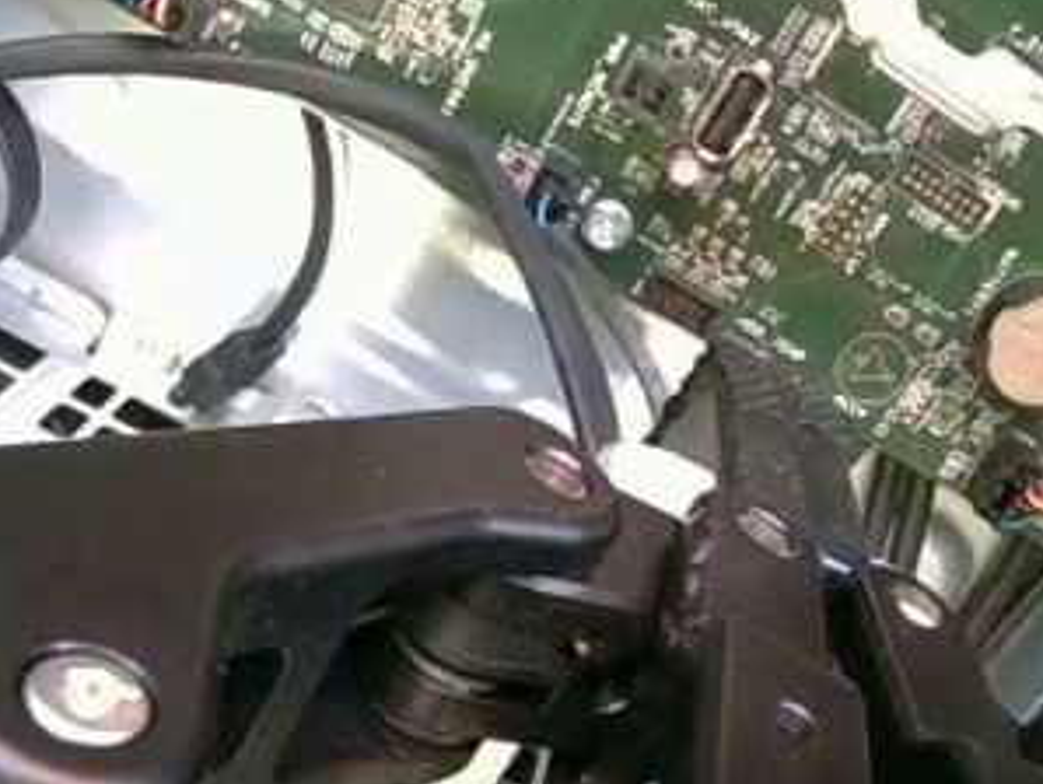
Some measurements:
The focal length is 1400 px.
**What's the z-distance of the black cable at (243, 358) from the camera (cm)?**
Estimated at 24.2 cm.

